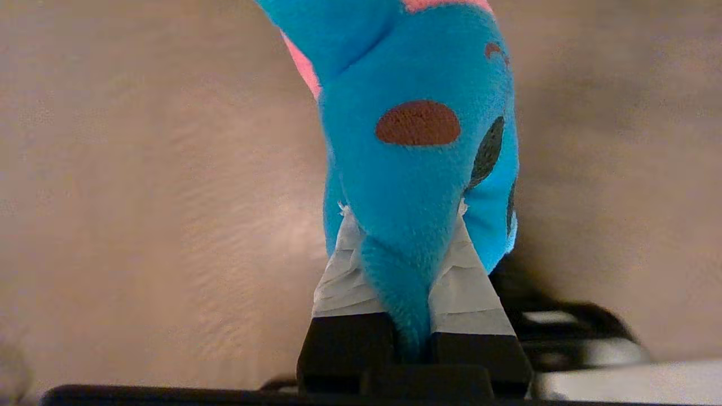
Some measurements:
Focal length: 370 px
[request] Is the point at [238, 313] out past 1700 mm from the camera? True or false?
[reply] false
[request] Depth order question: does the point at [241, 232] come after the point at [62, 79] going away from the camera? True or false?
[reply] true
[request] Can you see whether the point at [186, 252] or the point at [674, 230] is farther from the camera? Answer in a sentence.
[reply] The point at [674, 230] sits farther back.
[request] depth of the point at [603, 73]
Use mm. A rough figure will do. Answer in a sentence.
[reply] That's 603 mm.
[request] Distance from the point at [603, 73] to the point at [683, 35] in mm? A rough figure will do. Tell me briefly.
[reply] Best guess: 135 mm.
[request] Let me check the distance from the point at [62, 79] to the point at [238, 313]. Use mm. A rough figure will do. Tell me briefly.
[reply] Close to 491 mm.
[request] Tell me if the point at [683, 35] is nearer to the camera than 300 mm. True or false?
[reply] false
